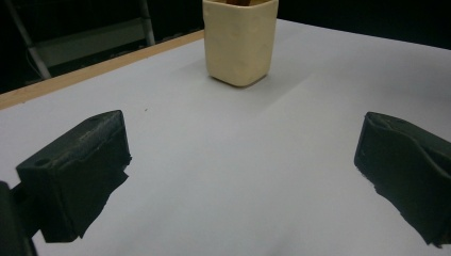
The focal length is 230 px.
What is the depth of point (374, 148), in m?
0.08
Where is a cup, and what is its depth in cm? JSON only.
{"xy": [239, 26], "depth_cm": 28.4}
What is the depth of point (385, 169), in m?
0.07
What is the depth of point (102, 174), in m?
0.07
